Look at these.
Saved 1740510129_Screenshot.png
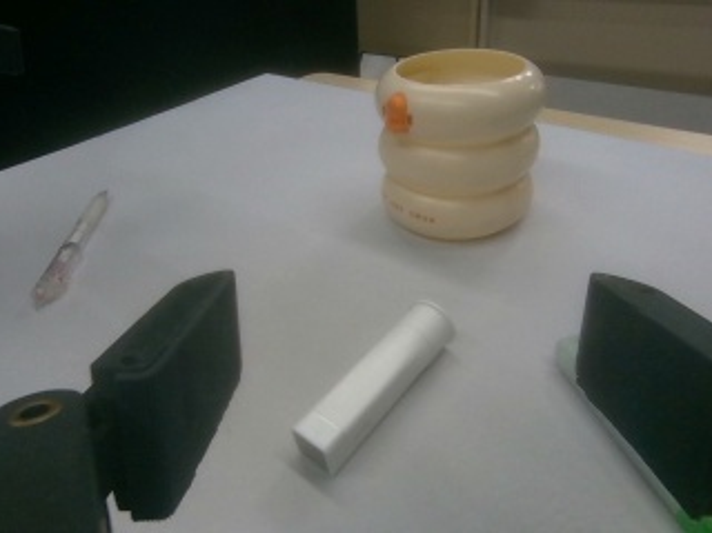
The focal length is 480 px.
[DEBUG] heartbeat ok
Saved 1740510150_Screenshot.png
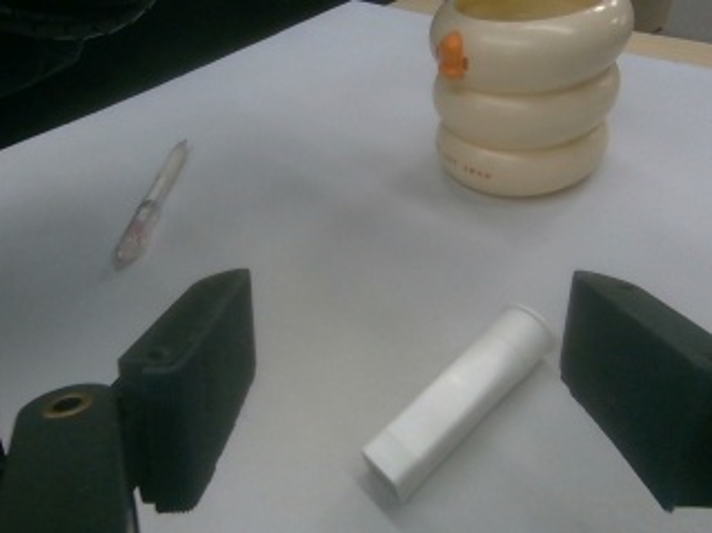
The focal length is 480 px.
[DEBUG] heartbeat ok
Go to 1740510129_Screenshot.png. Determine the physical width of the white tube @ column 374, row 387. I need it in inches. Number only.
0.9
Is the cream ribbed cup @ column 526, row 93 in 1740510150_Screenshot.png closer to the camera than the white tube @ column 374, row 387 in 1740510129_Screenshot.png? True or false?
false
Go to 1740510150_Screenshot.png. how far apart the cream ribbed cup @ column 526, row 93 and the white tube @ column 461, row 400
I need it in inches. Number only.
6.1
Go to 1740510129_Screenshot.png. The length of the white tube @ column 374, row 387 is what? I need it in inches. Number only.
3.5
